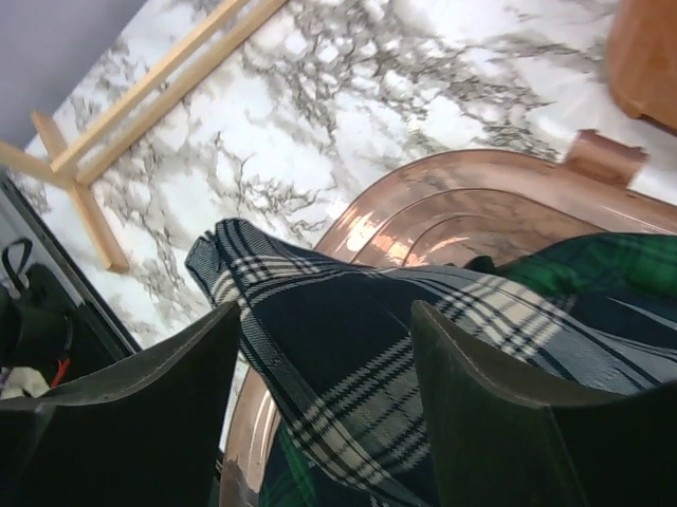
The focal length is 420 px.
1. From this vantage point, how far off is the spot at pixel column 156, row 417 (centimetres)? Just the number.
8.3
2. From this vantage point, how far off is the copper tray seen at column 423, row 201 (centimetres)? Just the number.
26.7
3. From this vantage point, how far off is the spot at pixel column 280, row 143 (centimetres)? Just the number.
43.0
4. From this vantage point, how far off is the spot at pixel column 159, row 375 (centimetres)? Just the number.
8.5
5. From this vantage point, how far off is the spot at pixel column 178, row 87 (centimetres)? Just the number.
47.3
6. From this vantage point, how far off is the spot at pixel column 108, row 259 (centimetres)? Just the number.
43.2
